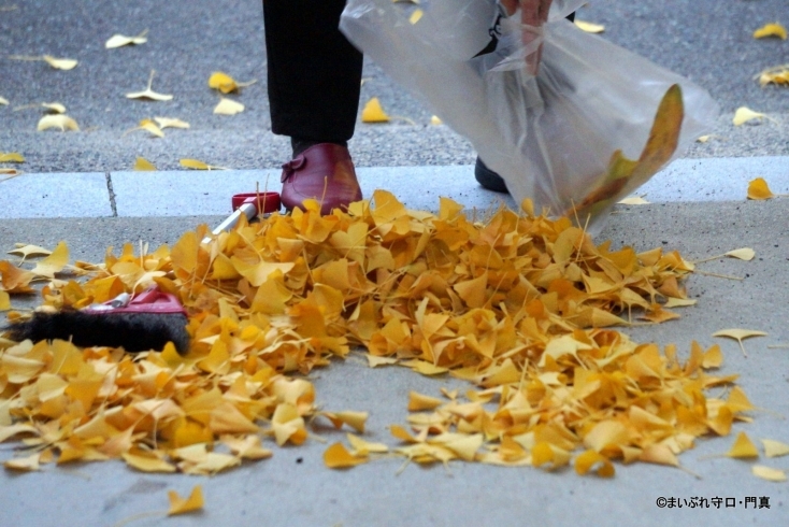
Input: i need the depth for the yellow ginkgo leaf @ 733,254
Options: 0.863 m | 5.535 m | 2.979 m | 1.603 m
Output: 1.603 m
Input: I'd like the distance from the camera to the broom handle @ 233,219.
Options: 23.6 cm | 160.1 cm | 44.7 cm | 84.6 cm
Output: 160.1 cm
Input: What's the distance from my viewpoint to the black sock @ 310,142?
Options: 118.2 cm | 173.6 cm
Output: 173.6 cm
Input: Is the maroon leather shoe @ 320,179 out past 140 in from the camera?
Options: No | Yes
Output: No
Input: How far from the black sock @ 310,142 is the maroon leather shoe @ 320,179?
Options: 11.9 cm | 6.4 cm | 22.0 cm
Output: 6.4 cm
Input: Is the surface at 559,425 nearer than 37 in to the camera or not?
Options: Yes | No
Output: No
